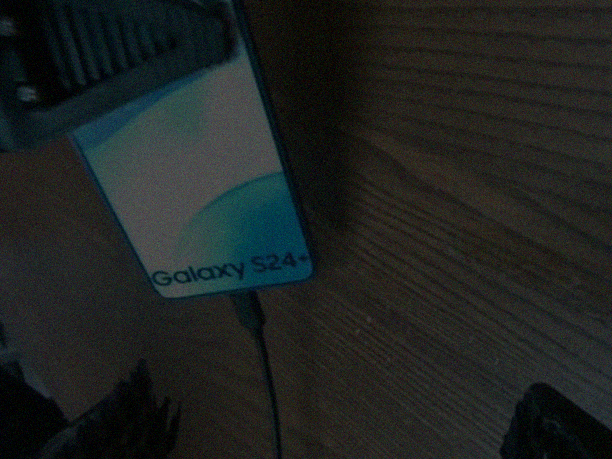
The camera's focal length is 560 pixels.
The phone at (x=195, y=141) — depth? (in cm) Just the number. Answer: 20.4
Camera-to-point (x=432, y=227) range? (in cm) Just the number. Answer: 22.0
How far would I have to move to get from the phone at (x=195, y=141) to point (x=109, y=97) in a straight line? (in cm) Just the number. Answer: 3.5
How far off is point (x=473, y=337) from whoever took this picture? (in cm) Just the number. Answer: 21.6
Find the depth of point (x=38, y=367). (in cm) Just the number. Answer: 65.0
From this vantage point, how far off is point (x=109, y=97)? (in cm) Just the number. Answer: 17.9
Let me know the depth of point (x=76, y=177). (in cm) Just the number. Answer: 47.1
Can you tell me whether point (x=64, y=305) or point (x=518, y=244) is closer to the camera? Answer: point (x=518, y=244)
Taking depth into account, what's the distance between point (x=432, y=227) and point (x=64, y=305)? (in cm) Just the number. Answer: 43.5
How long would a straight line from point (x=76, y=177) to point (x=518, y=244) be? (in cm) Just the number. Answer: 38.5
